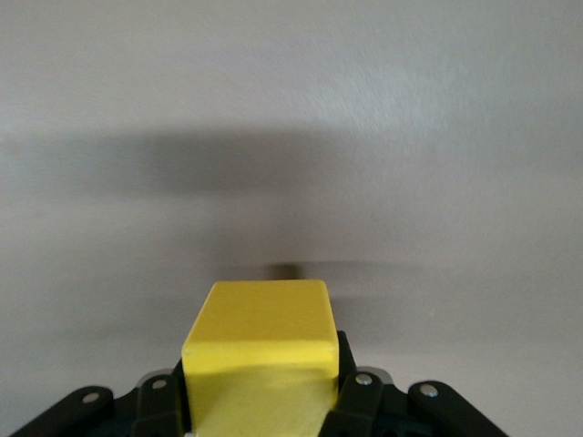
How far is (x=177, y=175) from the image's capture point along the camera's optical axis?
16.2cm

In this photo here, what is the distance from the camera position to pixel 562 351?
181 millimetres

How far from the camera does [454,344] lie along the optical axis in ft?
0.59

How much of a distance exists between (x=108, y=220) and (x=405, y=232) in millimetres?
142

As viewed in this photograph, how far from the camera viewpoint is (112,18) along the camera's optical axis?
14.6 centimetres

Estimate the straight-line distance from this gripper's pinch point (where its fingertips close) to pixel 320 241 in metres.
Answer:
0.06

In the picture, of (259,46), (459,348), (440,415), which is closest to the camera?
(440,415)

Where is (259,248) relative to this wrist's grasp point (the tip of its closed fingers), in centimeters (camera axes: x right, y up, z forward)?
(-0.6, 4.6, 0.7)

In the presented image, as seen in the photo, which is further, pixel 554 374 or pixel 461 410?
pixel 554 374

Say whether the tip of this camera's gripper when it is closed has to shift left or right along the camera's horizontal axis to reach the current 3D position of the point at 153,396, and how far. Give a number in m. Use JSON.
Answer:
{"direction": "left", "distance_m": 0.032}

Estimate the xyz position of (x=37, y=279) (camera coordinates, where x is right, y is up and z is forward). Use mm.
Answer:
(-129, -30, 176)

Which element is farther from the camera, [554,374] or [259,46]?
[554,374]

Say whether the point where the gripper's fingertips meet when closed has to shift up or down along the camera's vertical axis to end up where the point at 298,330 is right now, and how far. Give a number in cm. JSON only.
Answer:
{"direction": "up", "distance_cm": 2.4}

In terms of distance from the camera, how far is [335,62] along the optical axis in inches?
5.87

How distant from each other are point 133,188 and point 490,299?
18.2 cm

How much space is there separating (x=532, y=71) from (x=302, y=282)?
13.3cm

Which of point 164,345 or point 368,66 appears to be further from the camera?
point 164,345

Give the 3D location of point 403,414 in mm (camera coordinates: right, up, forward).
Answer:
(33, -58, 104)

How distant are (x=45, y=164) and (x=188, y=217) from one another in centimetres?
7.0

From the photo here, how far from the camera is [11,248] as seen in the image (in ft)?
0.56

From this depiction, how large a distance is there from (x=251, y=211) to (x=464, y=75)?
110mm

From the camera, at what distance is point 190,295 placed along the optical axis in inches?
6.96

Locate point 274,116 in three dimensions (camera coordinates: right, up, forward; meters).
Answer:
(-0.008, 0.046, 0.155)

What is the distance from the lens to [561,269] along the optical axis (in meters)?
0.17

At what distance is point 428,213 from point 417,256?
0.071ft

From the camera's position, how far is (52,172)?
0.16 meters

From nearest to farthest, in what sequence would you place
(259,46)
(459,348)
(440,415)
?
(440,415)
(259,46)
(459,348)
